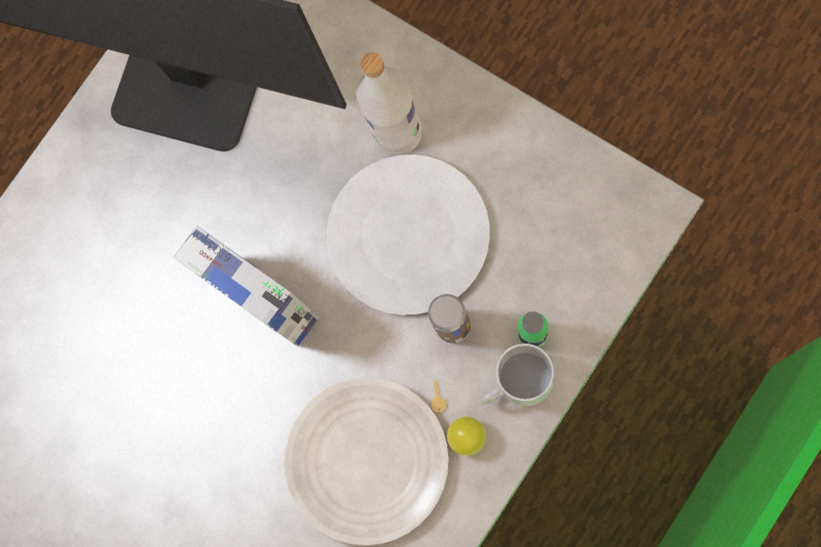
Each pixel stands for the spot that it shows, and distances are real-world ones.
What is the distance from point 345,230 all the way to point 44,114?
1.354 m

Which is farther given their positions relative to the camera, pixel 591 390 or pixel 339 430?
pixel 591 390

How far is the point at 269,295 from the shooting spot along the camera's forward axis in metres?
1.646

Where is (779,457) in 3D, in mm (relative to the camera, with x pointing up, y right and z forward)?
(-268, 537, 1760)

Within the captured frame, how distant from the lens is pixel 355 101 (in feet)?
6.282

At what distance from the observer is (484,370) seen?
71.27 inches

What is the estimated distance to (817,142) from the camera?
8.885ft

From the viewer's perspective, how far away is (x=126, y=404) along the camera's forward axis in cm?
185.8

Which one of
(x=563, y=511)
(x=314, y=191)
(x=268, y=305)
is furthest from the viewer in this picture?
(x=563, y=511)

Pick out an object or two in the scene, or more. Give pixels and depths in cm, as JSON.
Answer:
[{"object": "monitor", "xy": [188, 48], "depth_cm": 170.6}, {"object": "ball", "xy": [466, 436], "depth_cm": 173.8}]

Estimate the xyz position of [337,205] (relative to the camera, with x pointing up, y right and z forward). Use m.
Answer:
(0.105, -0.113, 1.868)

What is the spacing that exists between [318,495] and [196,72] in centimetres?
68.1

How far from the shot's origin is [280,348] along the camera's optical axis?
185.0 cm

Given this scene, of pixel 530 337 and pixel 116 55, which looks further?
pixel 116 55

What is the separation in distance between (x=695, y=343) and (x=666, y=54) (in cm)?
67.3

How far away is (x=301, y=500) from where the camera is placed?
1.781 metres

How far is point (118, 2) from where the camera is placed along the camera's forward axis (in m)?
1.594

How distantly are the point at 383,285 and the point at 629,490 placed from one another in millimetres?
1021
